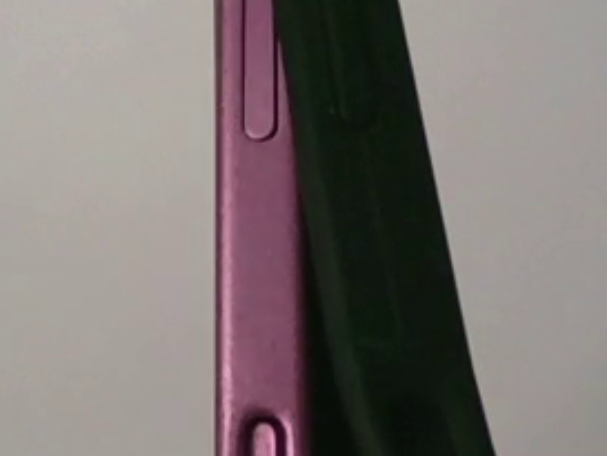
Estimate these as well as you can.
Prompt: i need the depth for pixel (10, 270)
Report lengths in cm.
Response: 44.5 centimeters

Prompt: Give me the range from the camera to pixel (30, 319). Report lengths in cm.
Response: 44.8 centimeters

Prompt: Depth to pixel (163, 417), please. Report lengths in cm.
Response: 44.6 centimeters

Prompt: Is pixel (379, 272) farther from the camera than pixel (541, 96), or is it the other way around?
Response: Pixel (541, 96)

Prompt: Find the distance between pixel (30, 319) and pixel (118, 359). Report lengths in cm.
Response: 4.7 centimeters

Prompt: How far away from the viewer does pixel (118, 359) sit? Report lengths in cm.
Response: 44.5 centimeters

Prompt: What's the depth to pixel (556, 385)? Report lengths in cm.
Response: 41.6 centimeters

